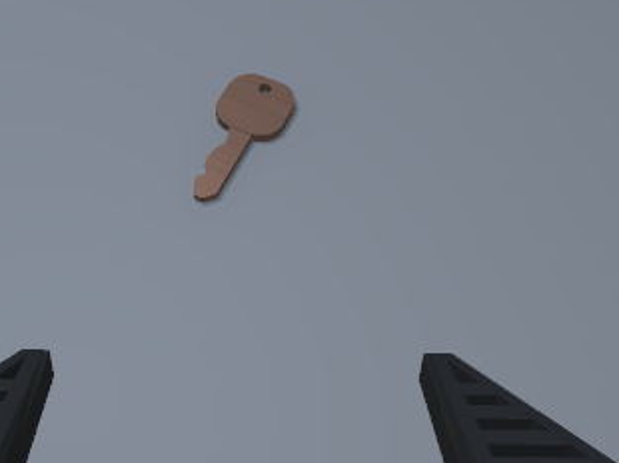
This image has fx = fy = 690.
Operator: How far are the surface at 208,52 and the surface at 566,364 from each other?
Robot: 5.4 inches
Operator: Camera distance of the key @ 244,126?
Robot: 8.0 inches
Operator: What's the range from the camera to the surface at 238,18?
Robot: 9.1 inches
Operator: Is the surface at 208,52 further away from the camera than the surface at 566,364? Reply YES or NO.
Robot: YES
